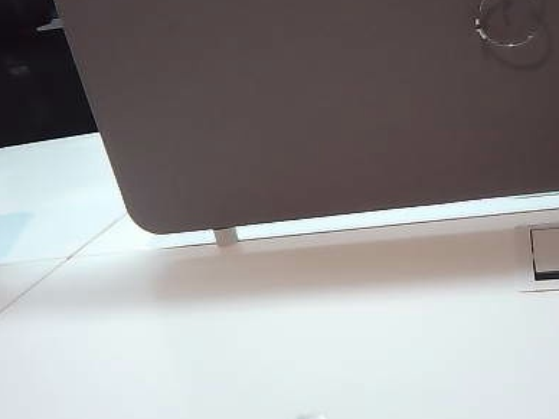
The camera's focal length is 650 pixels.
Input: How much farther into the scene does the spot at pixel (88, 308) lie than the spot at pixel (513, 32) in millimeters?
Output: It's 117 millimeters farther away.
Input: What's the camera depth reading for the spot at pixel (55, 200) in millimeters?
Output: It's about 1063 millimeters away.
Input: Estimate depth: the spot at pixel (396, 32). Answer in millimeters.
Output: Somewhere near 560 millimeters.
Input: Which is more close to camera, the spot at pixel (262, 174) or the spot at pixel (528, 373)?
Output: the spot at pixel (528, 373)
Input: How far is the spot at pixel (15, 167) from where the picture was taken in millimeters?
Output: Maybe 1394 millimeters.
